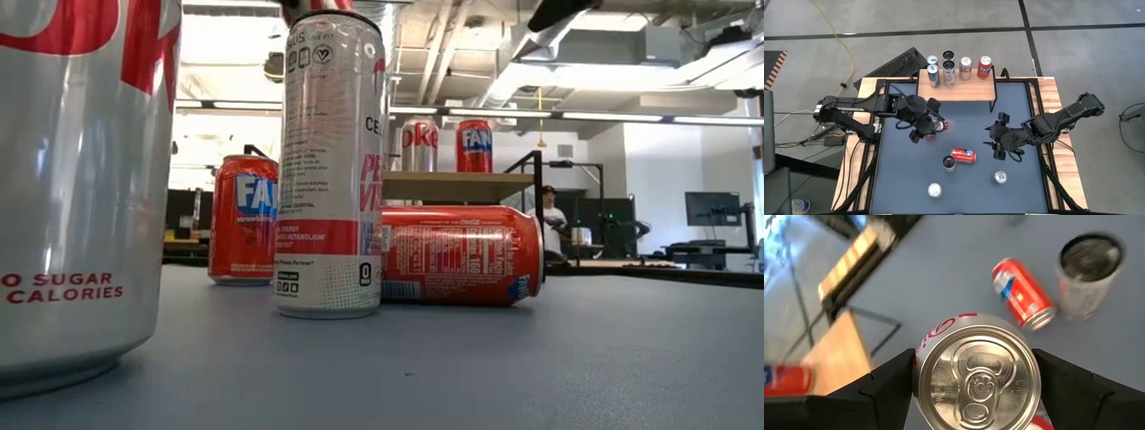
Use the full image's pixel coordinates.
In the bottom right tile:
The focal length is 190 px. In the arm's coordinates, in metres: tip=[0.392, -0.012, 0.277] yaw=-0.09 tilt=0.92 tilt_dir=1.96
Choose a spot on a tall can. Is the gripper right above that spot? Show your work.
Tall can: pixel (1086, 273)
Going straight down, the gripper lands at: (974, 358)
Gap right in the image ≈ 0.078 m
Gap up in the image ≈ 0.094 m
Image right, in the arm's axes = (cos(yaw), sin(yaw)) = (cos(-0.09), sin(-0.09)) = (0.996, -0.090)
Image up, in the arm's axes = (-sin(yaw), cos(yaw)) = (0.090, 0.996)
Move = gap right × image right + gap up × image up = 0.078 × (0.996, -0.090) + 0.094 × (0.090, 0.996) = (0.086, 0.087) m
Target = tip + move = (0.392, -0.012) + (0.086, 0.087) = (0.478, 0.075) m
Length of the move = √(0.086² + 0.087²) = 0.122 m
Lined up (within 0.02 m)? 0.122 ≥ 0.02, so no
